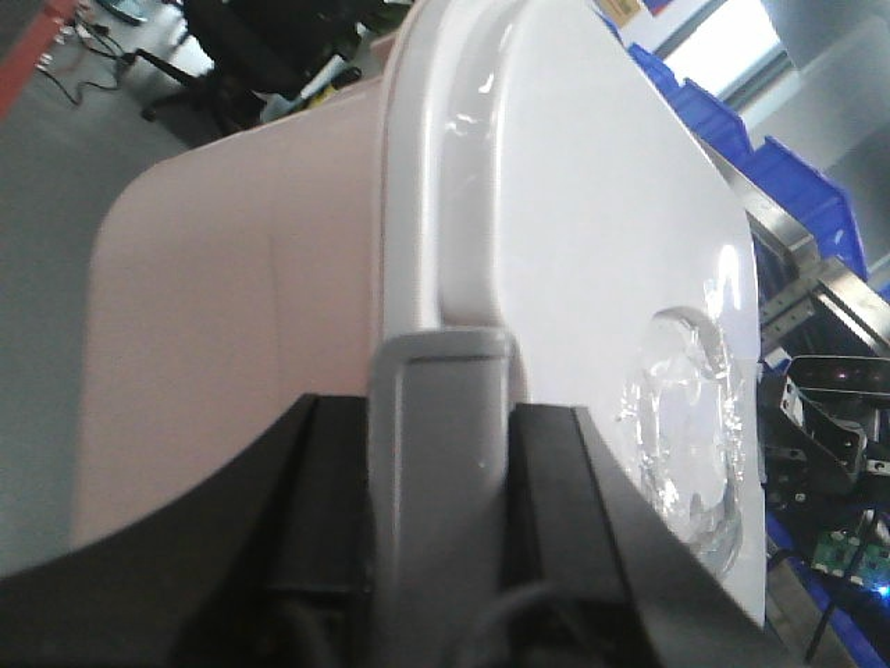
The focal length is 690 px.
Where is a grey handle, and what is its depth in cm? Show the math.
Pixel: (438, 419)
Opposite edges: (370, 498), (502, 498)
Apparent size = 502 − 370 = 132 px
Physical size ≈ 1.8 cm
Distance = focal length × physical size ÷ apparent size = 690 × 1.8 ÷ 132 = 9.4 cm
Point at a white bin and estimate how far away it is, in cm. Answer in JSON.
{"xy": [237, 306], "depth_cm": 30.8}
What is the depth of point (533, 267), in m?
0.185
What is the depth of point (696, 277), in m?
0.264
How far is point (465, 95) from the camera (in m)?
0.245
